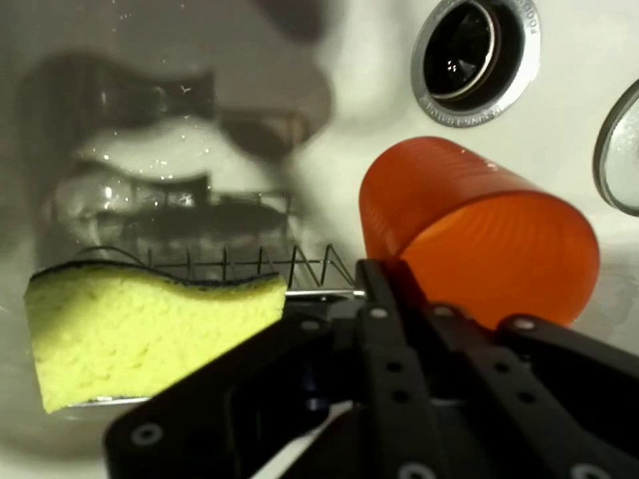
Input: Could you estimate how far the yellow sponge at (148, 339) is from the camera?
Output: 22.5 cm
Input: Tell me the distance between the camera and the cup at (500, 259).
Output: 20.2 cm
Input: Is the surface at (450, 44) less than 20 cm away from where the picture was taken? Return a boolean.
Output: false
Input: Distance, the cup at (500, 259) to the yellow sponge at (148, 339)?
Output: 16.0 cm
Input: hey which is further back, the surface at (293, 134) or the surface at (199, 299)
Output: the surface at (293, 134)
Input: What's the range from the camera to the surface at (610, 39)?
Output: 42.2 cm
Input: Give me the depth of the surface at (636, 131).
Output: 46.1 cm
